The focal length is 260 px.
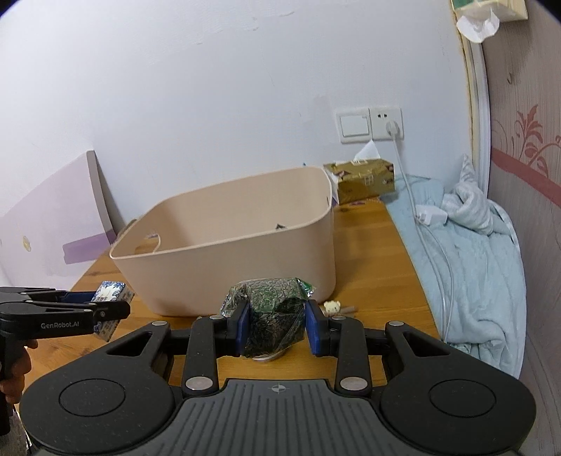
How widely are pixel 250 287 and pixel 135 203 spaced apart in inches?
32.73

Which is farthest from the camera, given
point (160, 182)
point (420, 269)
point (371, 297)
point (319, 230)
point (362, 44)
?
point (160, 182)

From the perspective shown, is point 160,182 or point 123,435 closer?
point 123,435

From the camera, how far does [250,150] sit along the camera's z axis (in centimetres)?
66.7

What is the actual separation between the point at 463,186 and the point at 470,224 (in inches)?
4.37

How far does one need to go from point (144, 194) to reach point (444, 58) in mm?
983

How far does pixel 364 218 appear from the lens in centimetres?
46.0

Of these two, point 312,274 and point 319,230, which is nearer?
point 319,230

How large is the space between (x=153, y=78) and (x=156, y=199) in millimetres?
389

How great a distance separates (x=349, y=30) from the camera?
0.45 meters

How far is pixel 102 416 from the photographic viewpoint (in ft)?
0.12

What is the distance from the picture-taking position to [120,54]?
0.51m

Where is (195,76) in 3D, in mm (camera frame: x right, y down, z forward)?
(-216, -450, 561)

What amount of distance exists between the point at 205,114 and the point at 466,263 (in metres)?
0.70

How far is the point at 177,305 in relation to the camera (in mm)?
319

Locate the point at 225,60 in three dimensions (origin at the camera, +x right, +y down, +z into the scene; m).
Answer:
(-0.132, -0.475, 0.531)

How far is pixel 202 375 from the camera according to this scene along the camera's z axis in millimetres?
61

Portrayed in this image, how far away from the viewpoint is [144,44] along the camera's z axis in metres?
0.50

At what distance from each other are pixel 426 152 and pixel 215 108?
22.70 inches

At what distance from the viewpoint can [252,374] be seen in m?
0.25

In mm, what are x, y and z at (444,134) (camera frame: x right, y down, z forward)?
(448, -305, 555)

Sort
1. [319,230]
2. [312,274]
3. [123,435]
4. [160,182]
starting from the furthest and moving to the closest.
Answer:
1. [160,182]
2. [312,274]
3. [319,230]
4. [123,435]

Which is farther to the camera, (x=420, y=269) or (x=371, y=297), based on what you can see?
(x=420, y=269)
